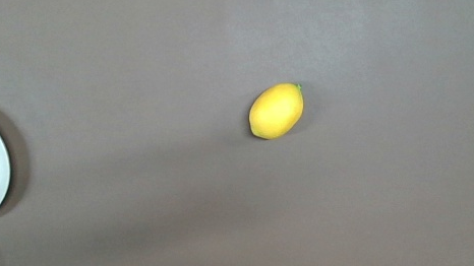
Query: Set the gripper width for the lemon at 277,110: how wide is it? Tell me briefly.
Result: Around 7.1 cm across.
